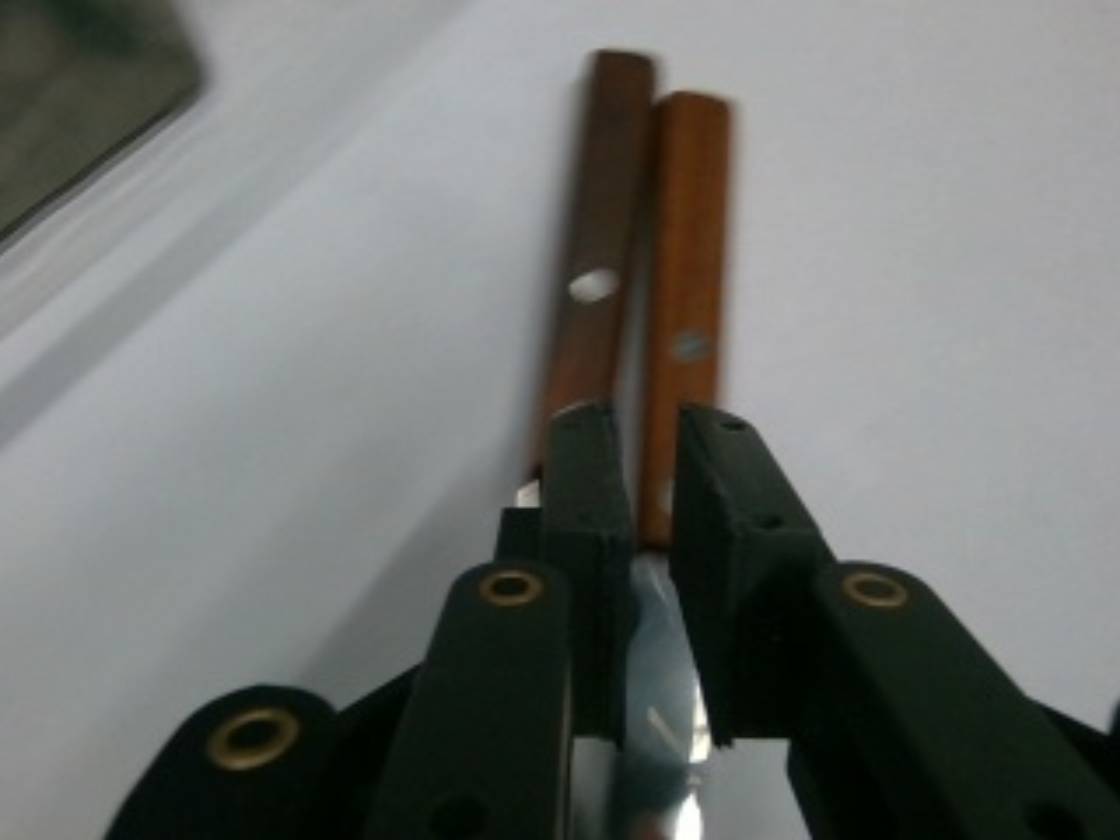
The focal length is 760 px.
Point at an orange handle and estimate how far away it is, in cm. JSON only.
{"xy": [687, 225], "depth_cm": 14.4}
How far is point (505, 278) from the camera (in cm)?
14.8
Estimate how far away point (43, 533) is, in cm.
12.3
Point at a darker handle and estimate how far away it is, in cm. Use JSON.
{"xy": [600, 225], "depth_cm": 14.3}
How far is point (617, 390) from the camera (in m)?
0.14
